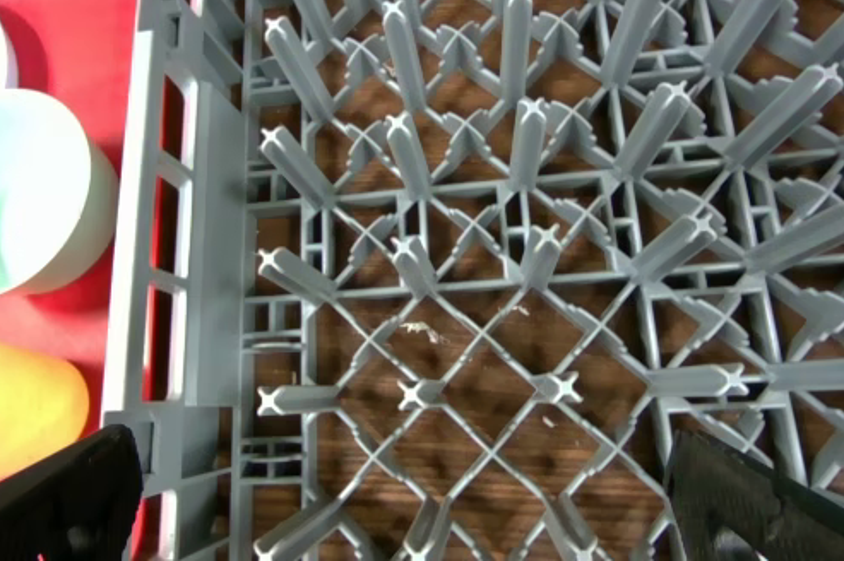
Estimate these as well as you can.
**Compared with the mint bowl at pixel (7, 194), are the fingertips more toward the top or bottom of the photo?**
Bottom.

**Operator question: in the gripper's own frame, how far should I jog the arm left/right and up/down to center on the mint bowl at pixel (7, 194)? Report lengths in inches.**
Left: 9.7 inches and down: 1.5 inches.

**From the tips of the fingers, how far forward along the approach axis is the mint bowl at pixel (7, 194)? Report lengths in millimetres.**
~249 millimetres.

